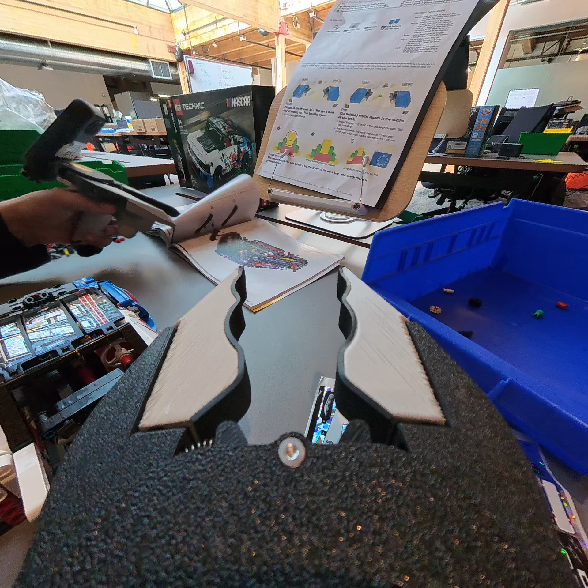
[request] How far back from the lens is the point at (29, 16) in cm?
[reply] 459 cm
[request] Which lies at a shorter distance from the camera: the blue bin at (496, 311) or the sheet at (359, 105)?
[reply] the blue bin
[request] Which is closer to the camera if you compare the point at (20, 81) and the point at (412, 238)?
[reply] the point at (412, 238)
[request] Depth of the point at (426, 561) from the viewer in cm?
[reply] 4 cm
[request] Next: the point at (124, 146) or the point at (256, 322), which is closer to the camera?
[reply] the point at (256, 322)
